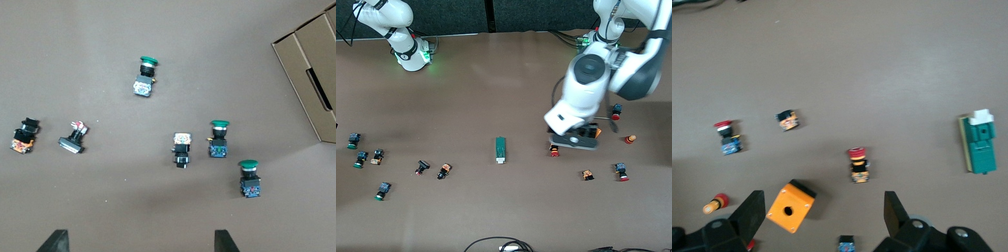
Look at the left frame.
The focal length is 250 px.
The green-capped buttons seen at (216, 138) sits 409 millimetres from the gripper's fingertips.
